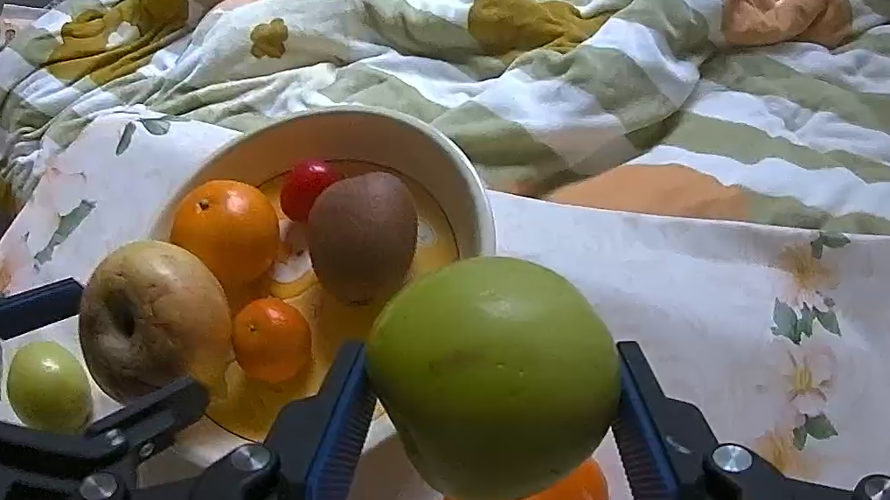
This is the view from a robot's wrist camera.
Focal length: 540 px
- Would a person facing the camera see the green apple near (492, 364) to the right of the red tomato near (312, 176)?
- no
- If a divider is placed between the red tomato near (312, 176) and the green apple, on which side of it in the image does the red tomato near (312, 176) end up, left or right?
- left
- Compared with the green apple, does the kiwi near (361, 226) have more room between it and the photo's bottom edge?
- yes
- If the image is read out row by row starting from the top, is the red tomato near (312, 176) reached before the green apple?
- yes
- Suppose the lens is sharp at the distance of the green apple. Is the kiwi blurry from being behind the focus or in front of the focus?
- behind the focus
